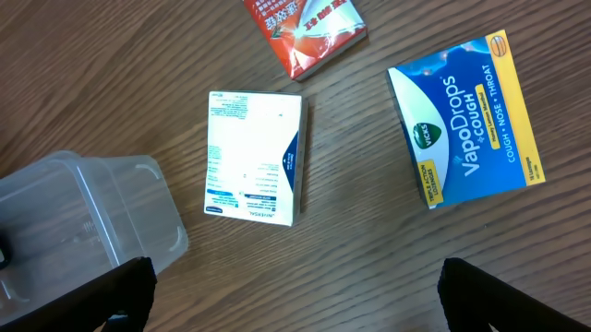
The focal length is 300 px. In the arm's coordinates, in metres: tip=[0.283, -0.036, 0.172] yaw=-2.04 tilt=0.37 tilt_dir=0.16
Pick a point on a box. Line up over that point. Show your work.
Box: at (456, 88)
Spot straight below the gripper: (338, 177)
Offset right in the picture ≈ 0.085 m
Offset up in the picture ≈ 0.075 m
Picture right, in the arm's axes = (cos(yaw), sin(yaw)) = (cos(-2.04), sin(-2.04)) = (-0.452, -0.892)
Picture up, in the arm's axes = (-sin(yaw), cos(yaw)) = (0.892, -0.452)
Move = offset right × picture right + offset up × picture up = 0.085 × (-0.452, -0.892) + 0.075 × (0.892, -0.452) = (0.028, -0.110) m
New position = tip + move = (0.283, -0.036) + (0.028, -0.110) = (0.311, -0.146) m
Length of the move = √(0.028² + (-0.110)²) = 0.114 m
Lined up to begin with (within 0.02 m)? 0.114 ≥ 0.02, so no
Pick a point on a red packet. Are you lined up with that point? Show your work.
Red packet: at (310, 28)
Spot straight below the gripper: (338, 177)
Offset right in the picture ≈ -0.023 m
Offset up in the picture ≈ 0.122 m
Picture right, in the arm's axes = (cos(yaw), sin(yaw)) = (cos(-2.04), sin(-2.04)) = (-0.452, -0.892)
Picture up, in the arm's axes = (-sin(yaw), cos(yaw)) = (0.892, -0.452)
Move = offset right × picture right + offset up × picture up = -0.023 × (-0.452, -0.892) + 0.122 × (0.892, -0.452) = (0.119, -0.035) m
New position = tip + move = (0.283, -0.036) + (0.119, -0.035) = (0.402, -0.071) m
Length of the move = √(0.119² + (-0.035)²) = 0.124 m
Lined up (within 0.02 m)? 0.124 ≥ 0.02, so no
